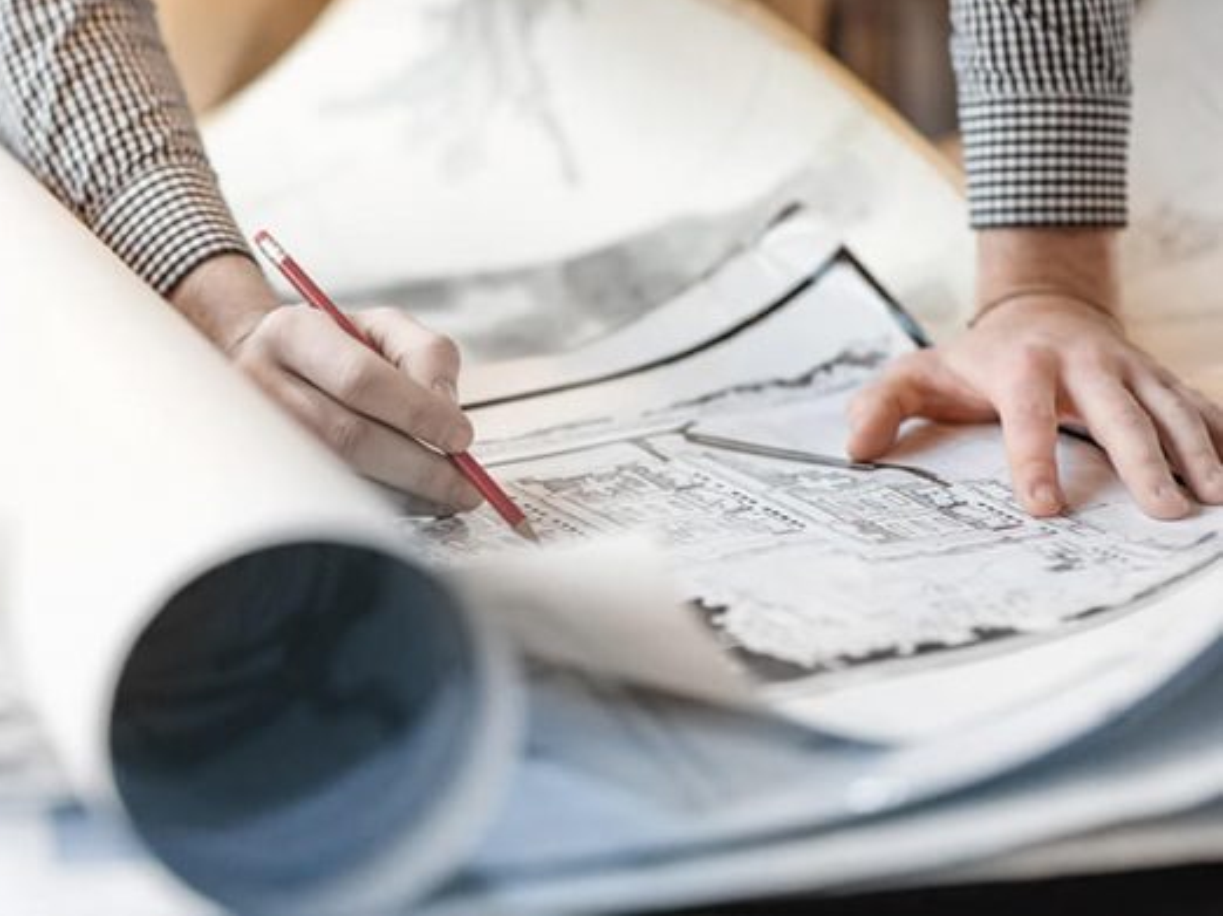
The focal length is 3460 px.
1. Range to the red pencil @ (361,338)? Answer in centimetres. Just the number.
141
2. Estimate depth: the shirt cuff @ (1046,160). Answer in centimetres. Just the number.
162
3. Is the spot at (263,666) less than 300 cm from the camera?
Yes.
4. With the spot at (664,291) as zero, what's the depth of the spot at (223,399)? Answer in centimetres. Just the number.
-57
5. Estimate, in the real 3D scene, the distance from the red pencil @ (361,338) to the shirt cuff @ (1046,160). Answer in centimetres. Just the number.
39
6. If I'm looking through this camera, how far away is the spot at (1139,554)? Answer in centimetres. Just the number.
134
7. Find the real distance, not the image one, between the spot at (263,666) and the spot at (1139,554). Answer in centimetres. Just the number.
37
